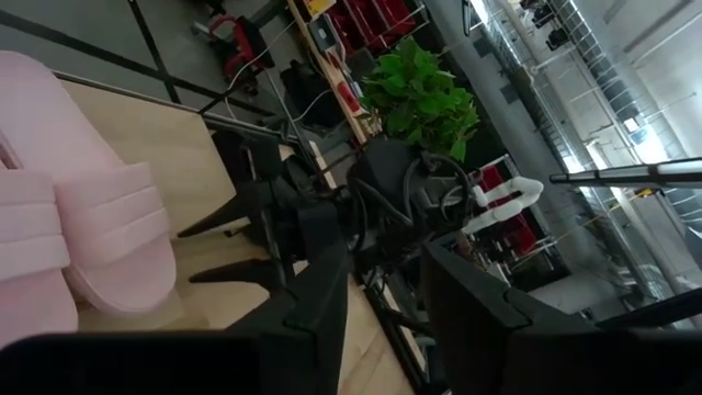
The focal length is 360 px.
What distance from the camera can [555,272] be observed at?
478.2cm

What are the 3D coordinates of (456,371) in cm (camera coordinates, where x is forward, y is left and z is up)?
(8.1, -2.4, -3.9)

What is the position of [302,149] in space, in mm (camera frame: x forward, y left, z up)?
(986, 143, 142)

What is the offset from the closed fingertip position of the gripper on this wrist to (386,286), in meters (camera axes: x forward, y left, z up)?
(0.972, -0.090, -0.242)

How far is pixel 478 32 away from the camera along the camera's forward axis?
490.1 cm

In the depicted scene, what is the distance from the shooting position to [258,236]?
1.984ft

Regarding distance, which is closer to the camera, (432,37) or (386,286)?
(386,286)

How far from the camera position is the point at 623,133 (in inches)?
145.77

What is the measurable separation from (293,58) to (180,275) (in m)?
2.859

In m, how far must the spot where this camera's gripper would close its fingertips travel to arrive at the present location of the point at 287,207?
0.244

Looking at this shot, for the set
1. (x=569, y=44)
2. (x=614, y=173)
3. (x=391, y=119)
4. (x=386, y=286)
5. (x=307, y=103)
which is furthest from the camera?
(x=569, y=44)

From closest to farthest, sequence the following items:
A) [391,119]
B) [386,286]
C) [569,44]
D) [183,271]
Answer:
[183,271] < [391,119] < [386,286] < [569,44]

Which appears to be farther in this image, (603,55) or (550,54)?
(550,54)

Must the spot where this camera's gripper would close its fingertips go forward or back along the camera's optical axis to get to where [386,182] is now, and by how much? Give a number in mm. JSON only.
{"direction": "forward", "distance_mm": 216}

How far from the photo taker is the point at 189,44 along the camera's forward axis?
257.6cm

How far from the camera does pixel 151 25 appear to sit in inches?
89.11

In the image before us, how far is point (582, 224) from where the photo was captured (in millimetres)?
4688

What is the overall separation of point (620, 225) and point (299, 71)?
4.086 metres

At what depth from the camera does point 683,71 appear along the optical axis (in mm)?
2928

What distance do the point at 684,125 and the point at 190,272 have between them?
434.0 centimetres

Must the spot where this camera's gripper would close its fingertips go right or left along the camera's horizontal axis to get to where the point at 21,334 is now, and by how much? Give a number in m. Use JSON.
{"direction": "left", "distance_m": 0.220}

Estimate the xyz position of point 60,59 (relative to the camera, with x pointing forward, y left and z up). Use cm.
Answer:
(152.9, 127.6, 61.5)

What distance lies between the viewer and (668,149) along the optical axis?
334.8 cm

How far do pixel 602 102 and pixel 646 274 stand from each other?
2.045 m

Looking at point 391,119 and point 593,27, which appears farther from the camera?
point 593,27

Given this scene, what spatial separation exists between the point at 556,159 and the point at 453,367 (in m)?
5.421

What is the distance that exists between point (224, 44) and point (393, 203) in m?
3.091
